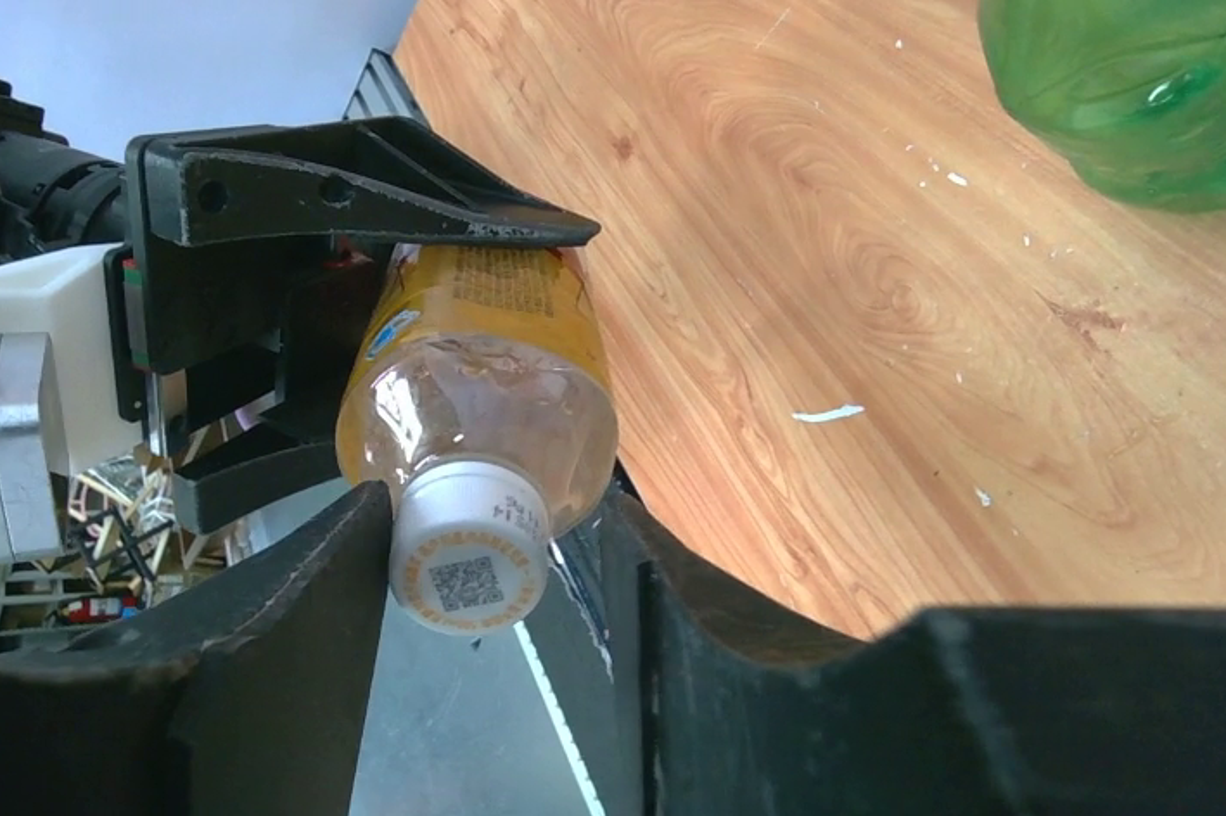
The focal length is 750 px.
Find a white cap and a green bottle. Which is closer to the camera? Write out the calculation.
White cap: pixel (472, 526), depth ≈ 13.0 cm
Green bottle: pixel (1128, 76), depth ≈ 16.2 cm
Comparison: 13.0 < 16.2
Closer to the camera: white cap
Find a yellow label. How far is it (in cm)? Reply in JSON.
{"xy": [502, 293], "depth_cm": 18.6}
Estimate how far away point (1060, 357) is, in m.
0.259
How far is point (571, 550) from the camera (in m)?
0.443
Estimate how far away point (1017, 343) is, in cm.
27.0
